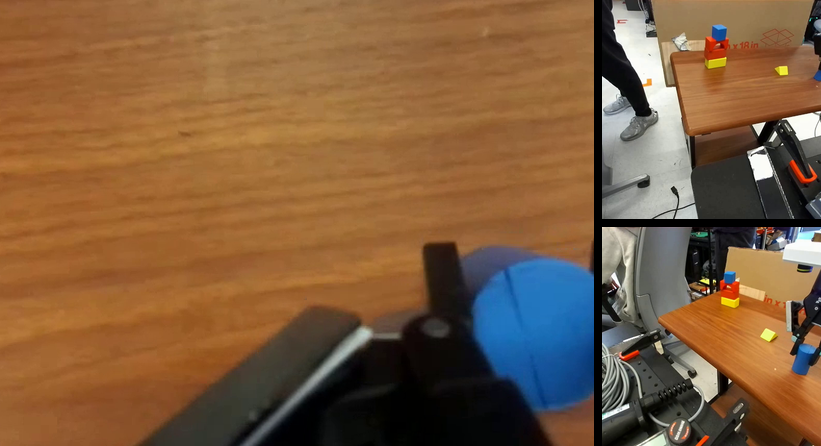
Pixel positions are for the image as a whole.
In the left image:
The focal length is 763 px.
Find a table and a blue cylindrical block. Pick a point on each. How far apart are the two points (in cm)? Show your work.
Table: pixel (262, 94), depth ≈ 22.0 cm
Blue cylindrical block: pixel (548, 333), depth ≈ 14.3 cm
Offset in the image plane ≈ 8.9 cm
Depth offset = 22.0 - 14.3 = 7.7 cm
Total distance = sqrt(offset in the image plane^2 + depth offset^2) = sqrt(8.9^2 + 7.7^2) = 11.8 cm
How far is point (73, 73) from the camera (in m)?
0.22
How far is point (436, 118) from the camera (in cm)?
22.0
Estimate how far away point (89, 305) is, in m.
0.23
